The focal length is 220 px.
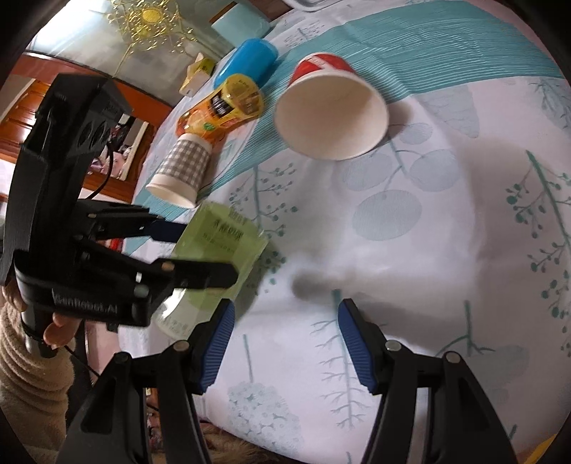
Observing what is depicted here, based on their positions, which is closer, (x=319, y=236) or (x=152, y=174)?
(x=319, y=236)

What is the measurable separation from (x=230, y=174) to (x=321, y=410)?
9.63 inches

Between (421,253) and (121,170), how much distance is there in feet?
5.877

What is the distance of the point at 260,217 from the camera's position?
188 millimetres

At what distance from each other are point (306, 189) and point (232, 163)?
0.402 feet

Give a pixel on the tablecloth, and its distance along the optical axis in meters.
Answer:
(410, 257), 0.108 meters

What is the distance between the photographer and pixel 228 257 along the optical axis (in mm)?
145

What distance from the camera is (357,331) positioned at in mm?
89

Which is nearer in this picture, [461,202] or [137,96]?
[461,202]

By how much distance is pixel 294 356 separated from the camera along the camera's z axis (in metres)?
0.137

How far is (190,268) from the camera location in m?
0.112

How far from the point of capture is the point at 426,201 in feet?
0.352

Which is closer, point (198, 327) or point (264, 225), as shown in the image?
point (198, 327)

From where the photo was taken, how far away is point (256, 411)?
5.67 inches

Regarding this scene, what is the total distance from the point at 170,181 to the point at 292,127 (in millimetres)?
168

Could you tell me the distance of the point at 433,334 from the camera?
90mm

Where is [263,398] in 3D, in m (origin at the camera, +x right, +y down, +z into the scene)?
(-0.018, 0.122, 0.144)

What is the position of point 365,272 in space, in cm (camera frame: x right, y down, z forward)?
(4.7, 1.6, 12.3)
